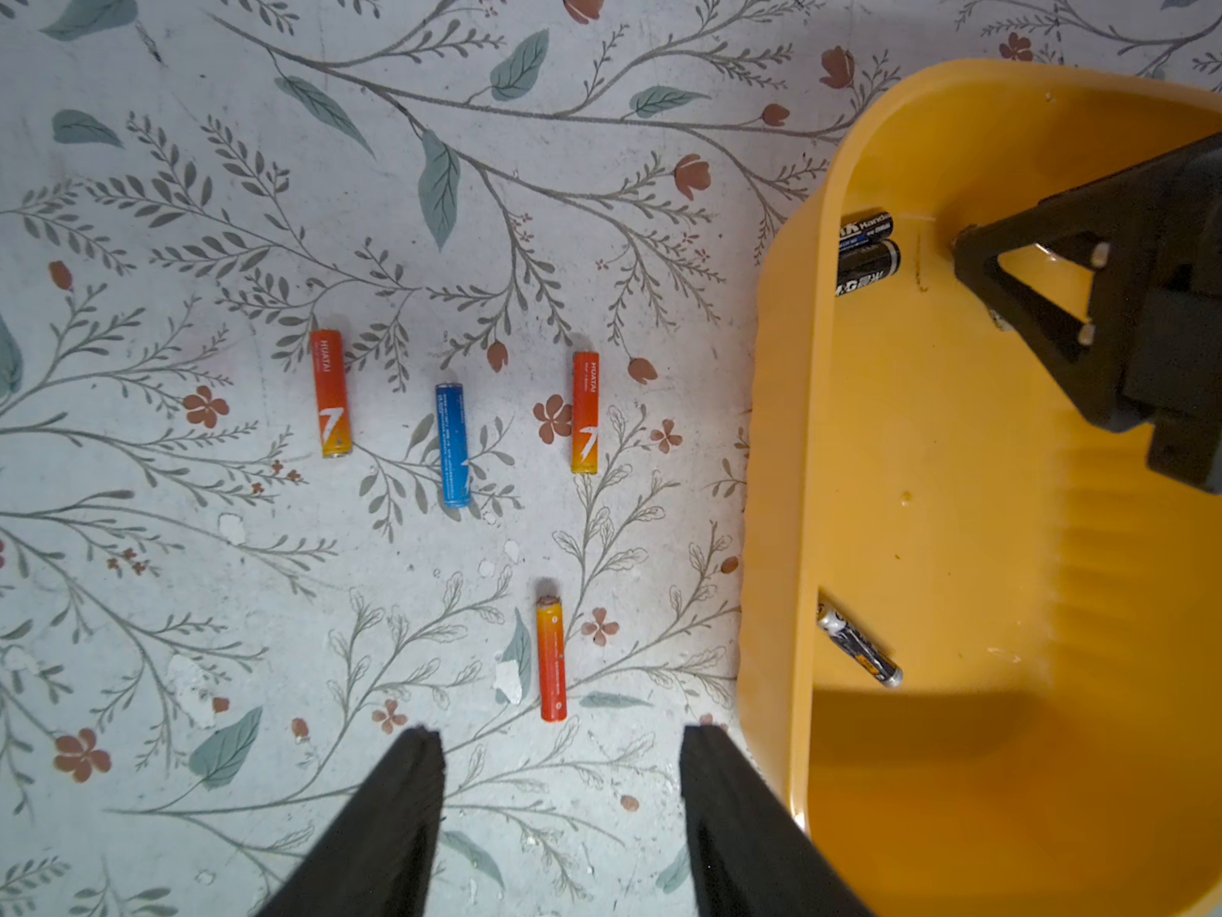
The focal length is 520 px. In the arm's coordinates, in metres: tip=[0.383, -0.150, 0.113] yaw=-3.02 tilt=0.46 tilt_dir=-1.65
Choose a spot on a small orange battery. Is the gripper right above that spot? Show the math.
Small orange battery: pixel (551, 614)
Going straight down, the gripper lands at: (550, 595)
Error right in the image ≈ 0.000 m
Error up in the image ≈ -0.005 m
Image right, in the arm's axes = (cos(yaw), sin(yaw)) = (cos(-3.02), sin(-3.02)) = (-0.993, -0.121)
Image up, in the arm's axes = (-sin(yaw), cos(yaw)) = (0.121, -0.993)
Move = error right * image right + error up * image up = 0.000 * (-0.993, -0.121) + (-0.005) * (0.121, -0.993) = (-0.001, 0.005) m
Target = tip + move = (0.383, -0.150) + (-0.001, 0.005) = (0.382, -0.145) m
Distance to move = sqrt((-0.001)^2 + 0.005^2) = 0.005 m
Lined up (within 0.02 m)? 0.005 < 0.02, so yes
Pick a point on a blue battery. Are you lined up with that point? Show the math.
Blue battery: pixel (448, 391)
Going straight down, the gripper lands at: (550, 595)
Error right in the image ≈ -0.038 m
Error up in the image ≈ 0.072 m
Image right, in the arm's axes = (cos(yaw), sin(yaw)) = (cos(-3.02), sin(-3.02)) = (-0.993, -0.121)
Image up, in the arm's axes = (-sin(yaw), cos(yaw)) = (0.121, -0.993)
Move = error right * image right + error up * image up = -0.038 * (-0.993, -0.121) + 0.072 * (0.121, -0.993) = (0.046, -0.067) m
Target = tip + move = (0.383, -0.150) + (0.046, -0.067) = (0.429, -0.217) m
Distance to move = sqrt(0.046^2 + (-0.067)^2) = 0.081 m
Lined up (within 0.02 m)? 0.081 >= 0.02, so no
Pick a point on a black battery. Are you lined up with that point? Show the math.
Black battery: pixel (866, 262)
Going straight down, the gripper lands at: (550, 595)
Error right in the image ≈ 0.123 m
Error up in the image ≈ 0.121 m
Image right, in the arm's axes = (cos(yaw), sin(yaw)) = (cos(-3.02), sin(-3.02)) = (-0.993, -0.121)
Image up, in the arm's axes = (-sin(yaw), cos(yaw)) = (0.121, -0.993)
Move = error right * image right + error up * image up = 0.123 * (-0.993, -0.121) + 0.121 * (0.121, -0.993) = (-0.107, -0.135) m
Target = tip + move = (0.383, -0.150) + (-0.107, -0.135) = (0.276, -0.285) m
Distance to move = sqrt((-0.107)^2 + (-0.135)^2) = 0.172 m
Lined up (within 0.02 m)? 0.172 >= 0.02, so no
